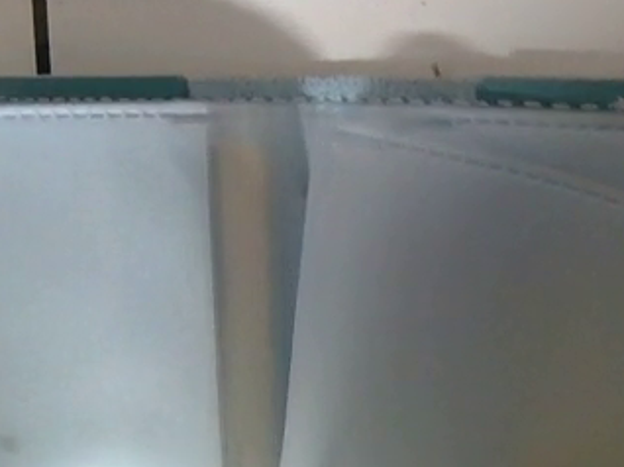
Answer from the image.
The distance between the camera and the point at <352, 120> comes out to 3.5 inches.
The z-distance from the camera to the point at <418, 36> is 3.6 inches.
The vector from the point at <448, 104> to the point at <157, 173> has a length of 1.5 inches.
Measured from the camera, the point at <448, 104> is 3.3 inches away.
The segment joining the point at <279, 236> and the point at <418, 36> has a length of 1.2 inches.
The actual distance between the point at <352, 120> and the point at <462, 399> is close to 1.3 inches.
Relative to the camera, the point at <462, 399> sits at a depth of 3.4 inches.
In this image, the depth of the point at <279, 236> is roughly 3.8 inches.
